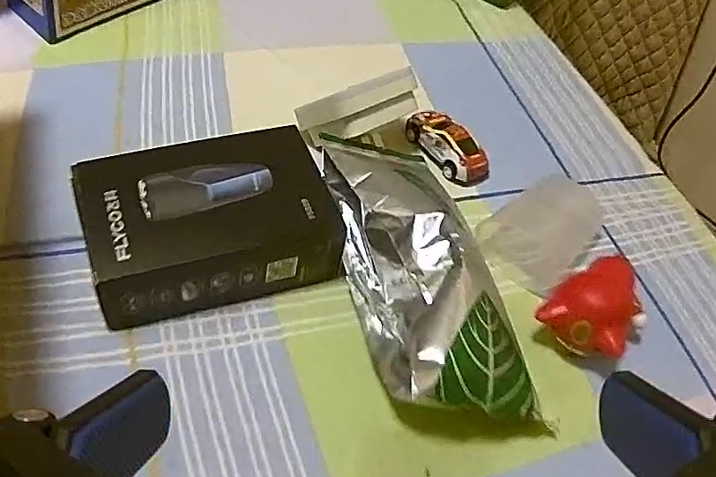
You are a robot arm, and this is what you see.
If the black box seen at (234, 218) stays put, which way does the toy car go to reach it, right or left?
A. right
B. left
B.
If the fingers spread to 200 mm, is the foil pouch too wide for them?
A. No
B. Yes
A.
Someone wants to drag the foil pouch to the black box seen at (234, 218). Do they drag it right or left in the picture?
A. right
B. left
B.
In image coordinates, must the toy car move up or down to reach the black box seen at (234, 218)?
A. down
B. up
A.
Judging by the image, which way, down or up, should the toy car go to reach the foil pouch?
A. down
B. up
A.
